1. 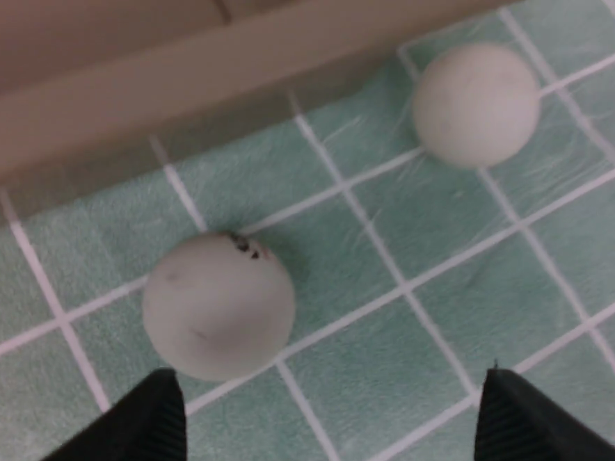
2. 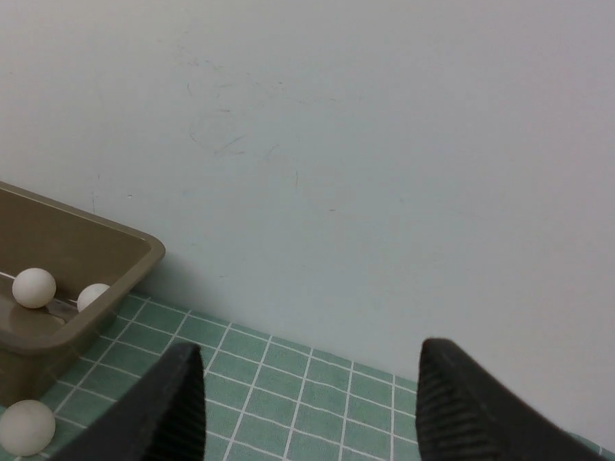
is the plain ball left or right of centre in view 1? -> right
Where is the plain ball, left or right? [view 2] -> left
